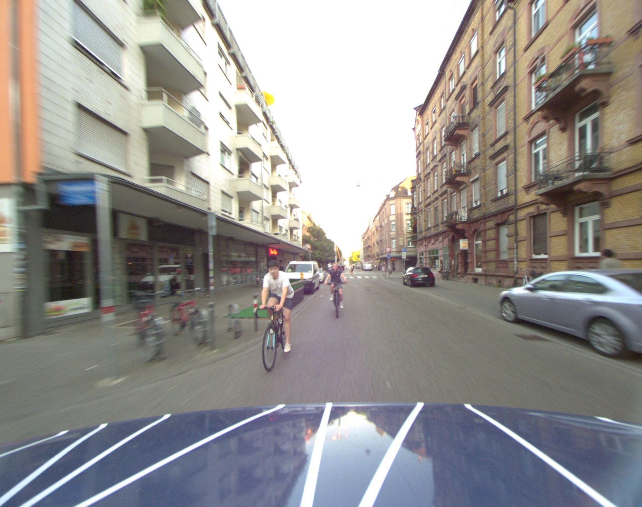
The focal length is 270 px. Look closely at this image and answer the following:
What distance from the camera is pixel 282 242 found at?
73.2 feet

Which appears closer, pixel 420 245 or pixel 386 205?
pixel 420 245

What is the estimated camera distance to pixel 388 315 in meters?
9.07

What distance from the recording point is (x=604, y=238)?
9.21 meters

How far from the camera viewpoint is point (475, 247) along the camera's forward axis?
1904 centimetres

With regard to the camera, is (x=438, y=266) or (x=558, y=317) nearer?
(x=558, y=317)

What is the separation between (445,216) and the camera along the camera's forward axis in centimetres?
2509

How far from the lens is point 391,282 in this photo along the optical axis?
1076 inches

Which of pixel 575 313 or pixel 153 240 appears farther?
pixel 153 240

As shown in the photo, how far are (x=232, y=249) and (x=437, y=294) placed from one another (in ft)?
42.3

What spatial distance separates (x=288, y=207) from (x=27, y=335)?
2784 centimetres

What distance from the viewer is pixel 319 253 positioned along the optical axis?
204ft

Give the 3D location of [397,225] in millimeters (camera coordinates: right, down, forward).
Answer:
(16020, -5559, 55717)

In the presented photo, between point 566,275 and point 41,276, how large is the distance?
1739 centimetres

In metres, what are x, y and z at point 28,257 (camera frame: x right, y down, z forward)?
(-6.69, 0.12, 6.42)

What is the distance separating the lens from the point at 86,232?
25.8 feet

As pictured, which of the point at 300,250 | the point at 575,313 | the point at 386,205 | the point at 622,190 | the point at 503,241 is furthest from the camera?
the point at 386,205

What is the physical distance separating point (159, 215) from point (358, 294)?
10.9m

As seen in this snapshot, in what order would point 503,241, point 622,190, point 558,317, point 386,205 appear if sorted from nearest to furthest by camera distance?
point 558,317 → point 622,190 → point 503,241 → point 386,205

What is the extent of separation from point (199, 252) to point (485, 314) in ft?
41.9

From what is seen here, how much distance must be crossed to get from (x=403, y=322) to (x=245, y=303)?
7717 mm

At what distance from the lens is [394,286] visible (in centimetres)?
2144

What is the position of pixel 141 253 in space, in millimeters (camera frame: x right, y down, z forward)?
(-8892, 55, 13697)
